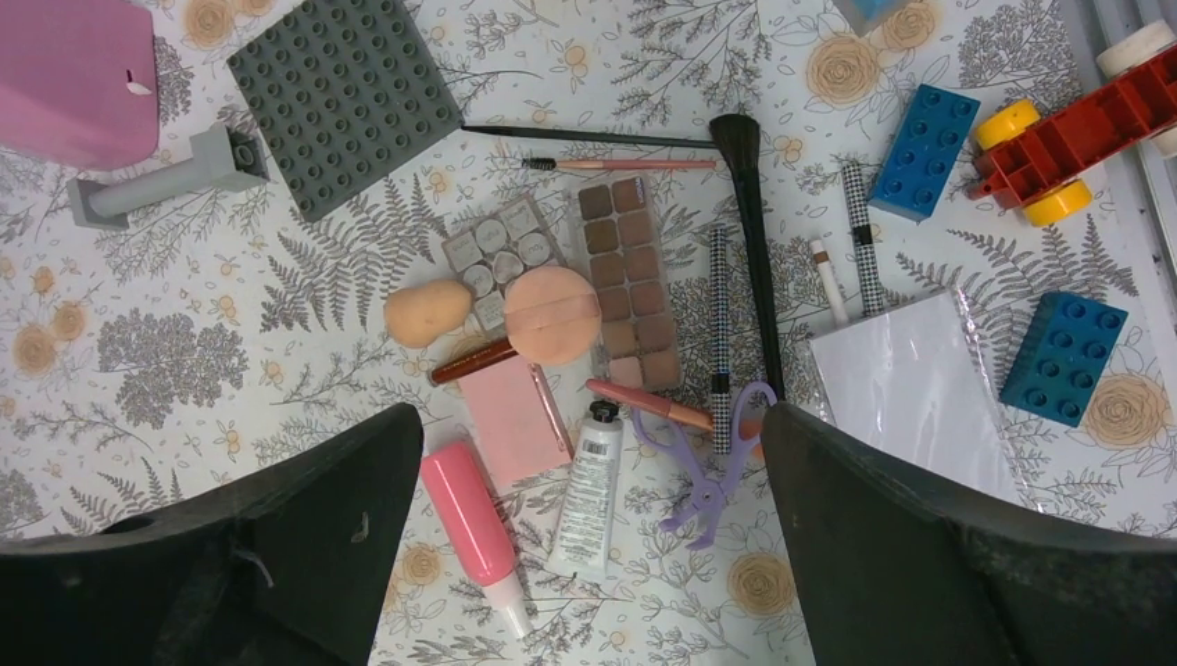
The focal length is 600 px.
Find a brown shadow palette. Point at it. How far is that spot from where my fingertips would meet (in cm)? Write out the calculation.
Where the fingertips would meet: at (590, 413), depth ~ 14.9 cm
Brown shadow palette: at (634, 285), depth ~ 36.1 cm
Ahead = object depth - fingertip depth = 36.1 - 14.9 = 21.2 cm
Right of the fingertips ~ 2.5 cm
Down from the fingertips ~ -5.1 cm
Total distance = sqrt(ahead**2 + right**2 + down**2) = sqrt(21.2**2 + 2.5**2 + (-5.1)**2) = 21.9 cm
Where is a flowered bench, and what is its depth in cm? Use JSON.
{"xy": [210, 361], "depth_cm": 43.0}
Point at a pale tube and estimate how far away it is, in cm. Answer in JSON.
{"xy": [589, 489], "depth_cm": 36.1}
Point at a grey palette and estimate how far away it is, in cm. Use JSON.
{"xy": [497, 253], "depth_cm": 37.3}
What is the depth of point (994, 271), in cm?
32.6
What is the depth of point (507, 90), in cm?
37.8
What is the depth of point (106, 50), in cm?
39.6
